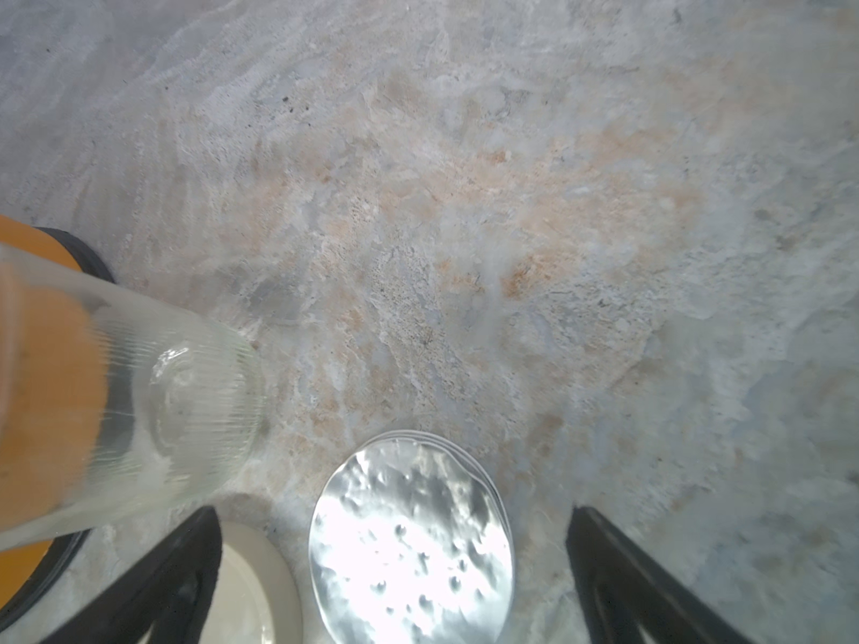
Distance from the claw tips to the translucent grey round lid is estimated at 0.06 metres.
